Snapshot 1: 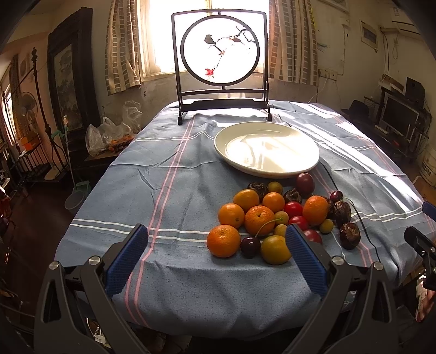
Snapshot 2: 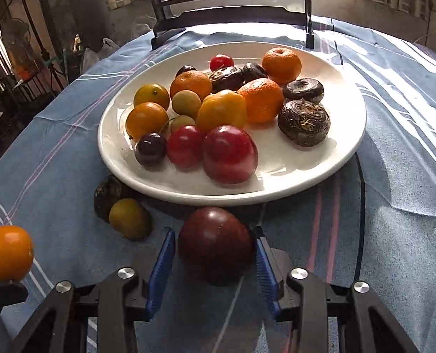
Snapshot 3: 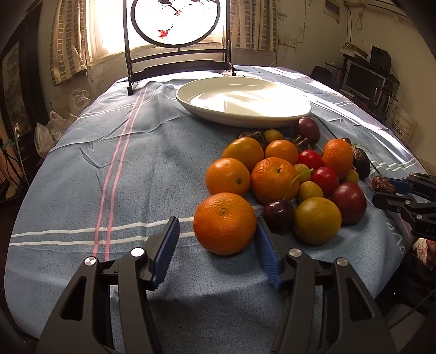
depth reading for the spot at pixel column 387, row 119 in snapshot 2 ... 17.4 cm.
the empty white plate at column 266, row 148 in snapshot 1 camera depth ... 40.4 cm.
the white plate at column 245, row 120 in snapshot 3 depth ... 20.2 cm.
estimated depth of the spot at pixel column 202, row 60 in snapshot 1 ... 50.3 cm.
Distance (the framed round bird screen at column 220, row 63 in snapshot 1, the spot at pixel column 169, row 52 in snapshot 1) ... 94.3 cm.
